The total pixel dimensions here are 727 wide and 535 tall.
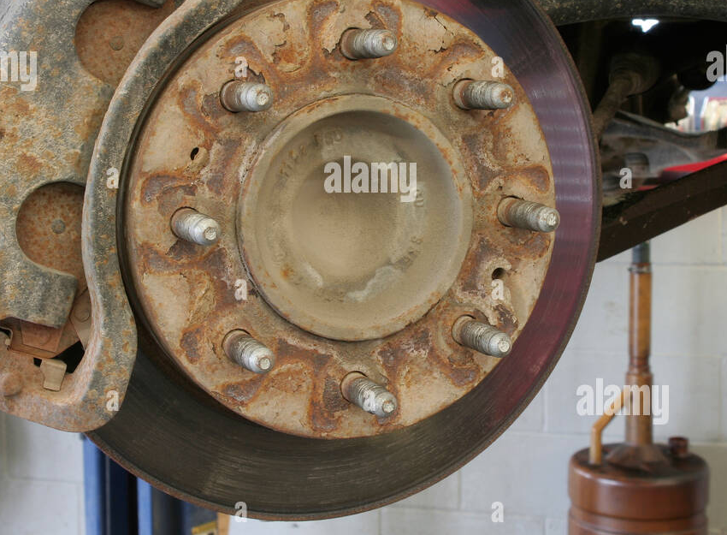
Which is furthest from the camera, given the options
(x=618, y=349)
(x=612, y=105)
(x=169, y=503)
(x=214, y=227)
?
(x=618, y=349)

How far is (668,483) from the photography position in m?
1.85

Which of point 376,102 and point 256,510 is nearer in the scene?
point 376,102

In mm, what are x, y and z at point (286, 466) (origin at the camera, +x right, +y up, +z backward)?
(-52, -136, -682)

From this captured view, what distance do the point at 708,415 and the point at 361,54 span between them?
1.79 m

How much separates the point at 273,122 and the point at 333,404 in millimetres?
170

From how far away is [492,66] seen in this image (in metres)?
0.60

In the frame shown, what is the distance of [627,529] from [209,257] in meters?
1.50

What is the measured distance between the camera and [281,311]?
0.56 meters

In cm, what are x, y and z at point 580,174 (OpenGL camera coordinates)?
(16, 7, -70)

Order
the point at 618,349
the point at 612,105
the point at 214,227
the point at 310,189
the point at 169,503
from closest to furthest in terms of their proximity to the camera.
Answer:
the point at 214,227
the point at 310,189
the point at 612,105
the point at 169,503
the point at 618,349

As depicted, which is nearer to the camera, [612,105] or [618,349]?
[612,105]

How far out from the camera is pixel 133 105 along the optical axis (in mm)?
532

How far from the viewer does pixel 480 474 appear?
7.40ft

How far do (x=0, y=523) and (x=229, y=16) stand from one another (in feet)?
7.53

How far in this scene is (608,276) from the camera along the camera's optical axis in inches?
83.6

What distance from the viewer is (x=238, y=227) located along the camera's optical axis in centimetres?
55

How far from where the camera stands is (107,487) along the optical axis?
175 cm

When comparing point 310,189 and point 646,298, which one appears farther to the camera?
point 646,298

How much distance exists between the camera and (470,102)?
590 millimetres

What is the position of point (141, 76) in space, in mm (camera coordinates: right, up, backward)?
(-120, 103, -532)

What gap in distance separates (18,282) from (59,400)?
0.23ft

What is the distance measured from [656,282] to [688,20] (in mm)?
1088
